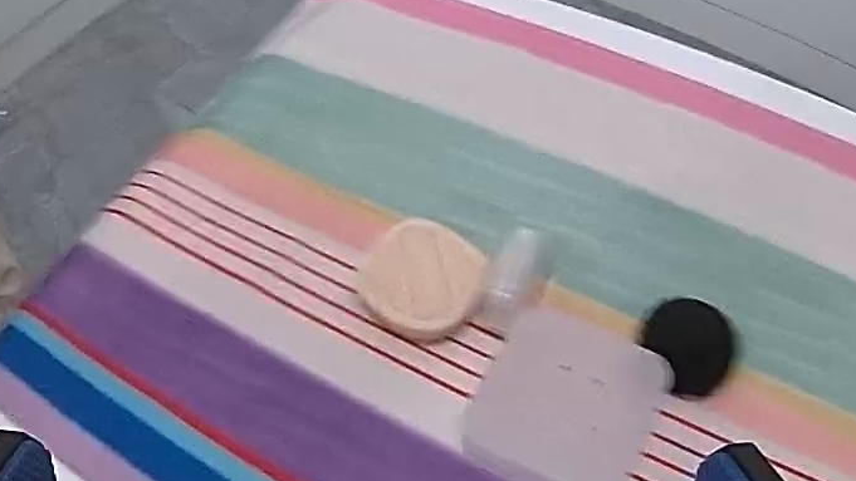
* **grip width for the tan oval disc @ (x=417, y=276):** 6 centimetres
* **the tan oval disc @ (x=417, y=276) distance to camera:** 39 centimetres
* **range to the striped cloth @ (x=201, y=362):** 39 centimetres
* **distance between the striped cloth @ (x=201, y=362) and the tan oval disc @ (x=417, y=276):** 12 centimetres
